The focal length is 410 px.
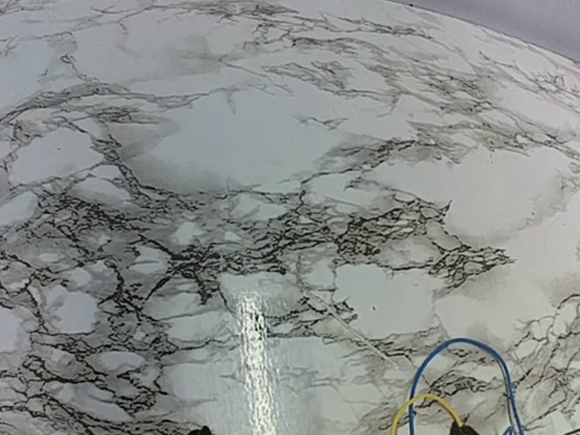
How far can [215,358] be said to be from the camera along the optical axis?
173 millimetres

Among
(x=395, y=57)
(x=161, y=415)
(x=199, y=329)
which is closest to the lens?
(x=161, y=415)

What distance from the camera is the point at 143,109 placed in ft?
0.799

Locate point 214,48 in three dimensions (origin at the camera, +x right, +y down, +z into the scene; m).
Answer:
(-0.059, -0.127, 0.289)

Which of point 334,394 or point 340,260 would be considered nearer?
point 334,394

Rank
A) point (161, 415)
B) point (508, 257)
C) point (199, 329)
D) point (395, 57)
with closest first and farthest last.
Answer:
1. point (161, 415)
2. point (199, 329)
3. point (508, 257)
4. point (395, 57)

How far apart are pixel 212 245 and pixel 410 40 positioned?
0.289 metres

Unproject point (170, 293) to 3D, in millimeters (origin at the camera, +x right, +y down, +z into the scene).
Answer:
(-57, 35, 185)

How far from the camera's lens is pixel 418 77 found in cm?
32.5

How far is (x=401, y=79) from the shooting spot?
31.8 centimetres

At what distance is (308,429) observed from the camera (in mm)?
163

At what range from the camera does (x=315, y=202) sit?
0.756 feet

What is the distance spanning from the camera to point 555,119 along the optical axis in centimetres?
35.4

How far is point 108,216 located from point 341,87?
18.8cm

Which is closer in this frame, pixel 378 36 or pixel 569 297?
pixel 569 297

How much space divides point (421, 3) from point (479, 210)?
32.2 centimetres

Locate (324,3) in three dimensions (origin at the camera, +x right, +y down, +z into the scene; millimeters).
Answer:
(30, -212, 365)

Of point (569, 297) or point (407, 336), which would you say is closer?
point (407, 336)

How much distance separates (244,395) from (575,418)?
19.8 cm

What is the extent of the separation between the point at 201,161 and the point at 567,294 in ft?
0.839

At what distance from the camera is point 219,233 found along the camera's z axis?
0.681ft

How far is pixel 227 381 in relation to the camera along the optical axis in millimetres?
169

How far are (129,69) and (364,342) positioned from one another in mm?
234
